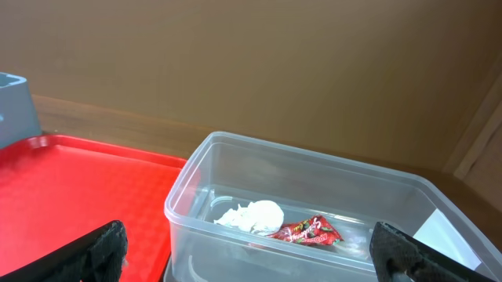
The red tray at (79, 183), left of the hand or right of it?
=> left
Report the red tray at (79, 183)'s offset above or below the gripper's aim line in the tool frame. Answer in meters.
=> down by 0.137
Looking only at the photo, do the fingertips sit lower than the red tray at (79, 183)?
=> yes
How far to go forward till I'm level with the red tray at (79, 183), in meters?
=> 0.230
